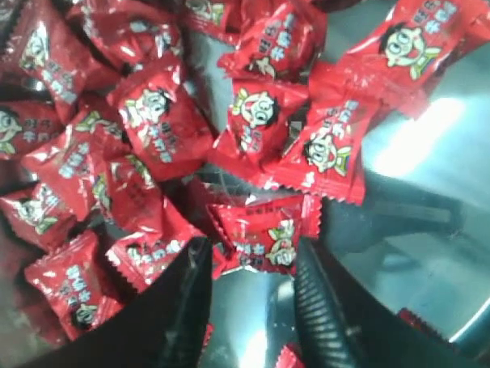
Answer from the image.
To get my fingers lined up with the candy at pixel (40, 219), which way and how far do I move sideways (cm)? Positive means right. -7.8
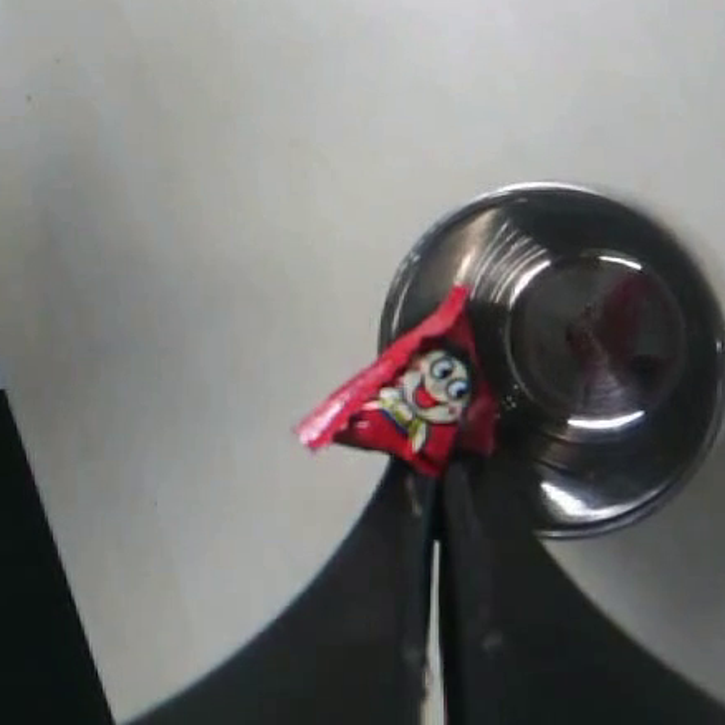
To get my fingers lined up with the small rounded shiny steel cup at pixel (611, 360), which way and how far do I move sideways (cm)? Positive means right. 4.2
